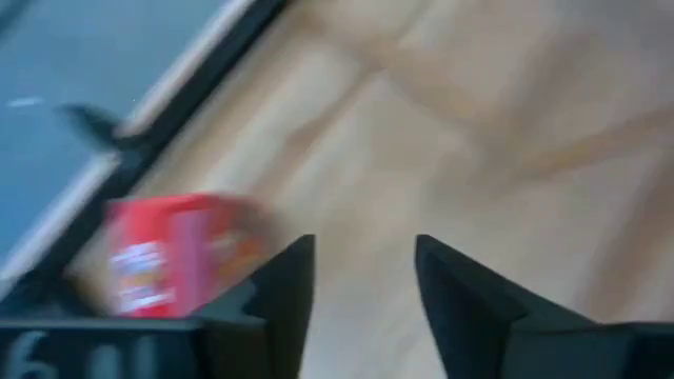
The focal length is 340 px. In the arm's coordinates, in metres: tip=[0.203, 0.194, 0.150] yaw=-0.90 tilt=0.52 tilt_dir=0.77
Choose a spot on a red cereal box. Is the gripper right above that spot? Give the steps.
Red cereal box: at (187, 237)
Spot straight below the gripper: (365, 250)
Gap right in the image ≈ -0.078 m
Gap up in the image ≈ 0.007 m
Image right, in the arm's axes = (cos(yaw), sin(yaw)) = (cos(-0.90), sin(-0.90)) = (0.622, -0.783)
Image up, in the arm's axes = (-sin(yaw), cos(yaw)) = (0.783, 0.622)
Move = gap right · image right + gap up · image up = -0.078 · (0.622, -0.783) + 0.007 · (0.783, 0.622) = (-0.043, 0.065) m
Goal = tip + move = (0.203, 0.194) + (-0.043, 0.065) = (0.160, 0.259) m
Length of the move = √((-0.043)² + 0.065²) = 0.078 m
Lined up (within 0.02 m)? 0.078 ≥ 0.02, so no
